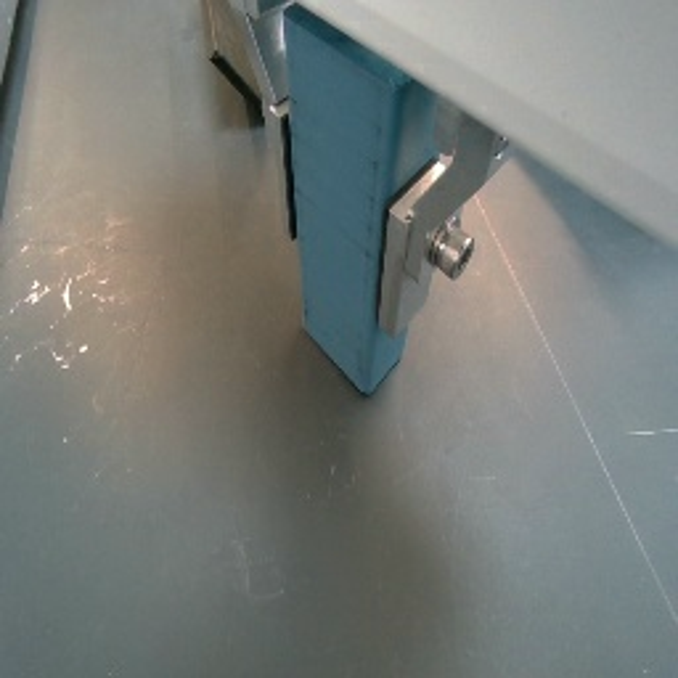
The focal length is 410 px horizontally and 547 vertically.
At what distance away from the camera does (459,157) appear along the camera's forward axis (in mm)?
101

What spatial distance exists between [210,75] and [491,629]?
0.885 feet

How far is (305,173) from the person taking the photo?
0.440 ft

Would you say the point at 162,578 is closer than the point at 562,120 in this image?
No

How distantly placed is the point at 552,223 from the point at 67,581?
0.815ft

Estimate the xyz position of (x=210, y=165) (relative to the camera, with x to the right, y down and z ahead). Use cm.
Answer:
(-6.7, -7.2, 22.8)

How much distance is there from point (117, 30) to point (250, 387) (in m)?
0.233

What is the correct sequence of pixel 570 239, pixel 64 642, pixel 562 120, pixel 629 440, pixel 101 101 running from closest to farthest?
pixel 562 120, pixel 64 642, pixel 629 440, pixel 570 239, pixel 101 101

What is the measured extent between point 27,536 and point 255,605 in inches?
3.31

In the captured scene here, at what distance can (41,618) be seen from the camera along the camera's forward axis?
0.136 meters

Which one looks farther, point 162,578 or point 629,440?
point 629,440

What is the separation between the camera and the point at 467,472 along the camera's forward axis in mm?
162

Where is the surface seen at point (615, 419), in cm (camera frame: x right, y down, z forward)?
(12.0, 2.6, 17.3)

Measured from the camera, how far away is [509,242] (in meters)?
0.213

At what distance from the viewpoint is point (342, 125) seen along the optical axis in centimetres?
11.3

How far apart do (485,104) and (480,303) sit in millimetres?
134

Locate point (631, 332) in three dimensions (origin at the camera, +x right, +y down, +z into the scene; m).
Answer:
(0.141, -0.002, 0.192)

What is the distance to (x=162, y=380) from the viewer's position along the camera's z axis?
0.174 meters

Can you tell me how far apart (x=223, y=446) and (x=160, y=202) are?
111 millimetres

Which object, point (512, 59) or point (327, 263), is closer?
point (512, 59)

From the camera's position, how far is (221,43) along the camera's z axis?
0.710ft

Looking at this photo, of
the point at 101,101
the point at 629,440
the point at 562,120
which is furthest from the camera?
the point at 101,101

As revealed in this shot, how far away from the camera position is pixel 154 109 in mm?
247
